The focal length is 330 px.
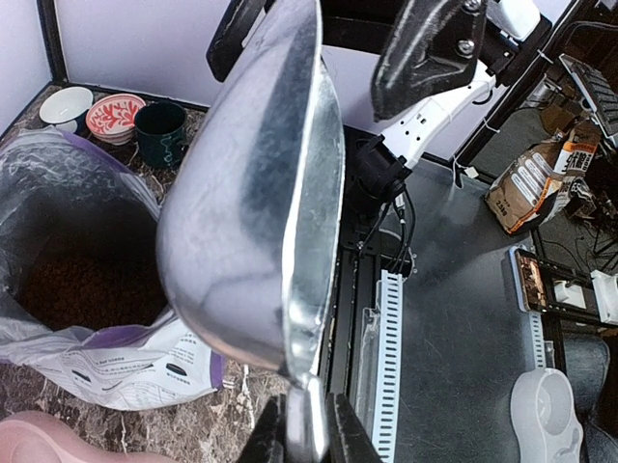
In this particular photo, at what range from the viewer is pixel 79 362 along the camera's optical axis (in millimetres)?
176

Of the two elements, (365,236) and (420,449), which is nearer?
(420,449)

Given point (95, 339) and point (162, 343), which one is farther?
point (162, 343)

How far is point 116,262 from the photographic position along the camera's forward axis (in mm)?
328

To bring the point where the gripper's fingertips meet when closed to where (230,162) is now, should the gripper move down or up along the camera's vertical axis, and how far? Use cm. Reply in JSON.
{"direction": "up", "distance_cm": 6.6}

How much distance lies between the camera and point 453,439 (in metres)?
0.410

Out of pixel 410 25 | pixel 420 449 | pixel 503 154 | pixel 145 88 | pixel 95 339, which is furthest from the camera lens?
pixel 503 154

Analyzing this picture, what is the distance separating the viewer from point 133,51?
58.2cm

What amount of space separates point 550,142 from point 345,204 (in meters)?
0.463

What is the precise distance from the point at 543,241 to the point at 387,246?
0.509 meters

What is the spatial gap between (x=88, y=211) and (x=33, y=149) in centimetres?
7.9

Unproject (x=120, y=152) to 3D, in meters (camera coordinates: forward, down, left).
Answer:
(0.528, -0.145, 0.327)

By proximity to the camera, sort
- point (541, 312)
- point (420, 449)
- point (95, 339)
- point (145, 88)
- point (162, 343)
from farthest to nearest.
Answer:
1. point (145, 88)
2. point (541, 312)
3. point (420, 449)
4. point (162, 343)
5. point (95, 339)

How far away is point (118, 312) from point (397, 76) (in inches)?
12.45

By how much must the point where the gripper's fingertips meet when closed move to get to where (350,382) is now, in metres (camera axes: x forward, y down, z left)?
(0.337, 0.156, -0.067)

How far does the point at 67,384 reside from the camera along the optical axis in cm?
22.3

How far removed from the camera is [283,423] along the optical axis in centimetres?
7.5

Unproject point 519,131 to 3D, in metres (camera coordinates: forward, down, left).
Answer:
(2.620, -0.975, -2.107)

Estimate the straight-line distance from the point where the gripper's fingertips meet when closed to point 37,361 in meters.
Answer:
0.117

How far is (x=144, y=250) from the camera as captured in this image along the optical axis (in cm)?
29.7

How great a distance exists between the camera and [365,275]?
525 mm

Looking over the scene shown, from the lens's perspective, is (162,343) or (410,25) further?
(162,343)

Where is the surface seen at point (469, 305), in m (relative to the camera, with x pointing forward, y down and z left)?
(0.546, 0.134, -0.311)

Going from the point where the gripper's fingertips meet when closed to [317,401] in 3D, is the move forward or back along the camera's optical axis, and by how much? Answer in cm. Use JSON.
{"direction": "back", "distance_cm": 2.6}

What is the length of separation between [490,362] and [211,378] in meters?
0.508

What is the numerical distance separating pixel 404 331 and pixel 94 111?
657 mm

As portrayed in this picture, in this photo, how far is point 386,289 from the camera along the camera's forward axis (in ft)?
1.708
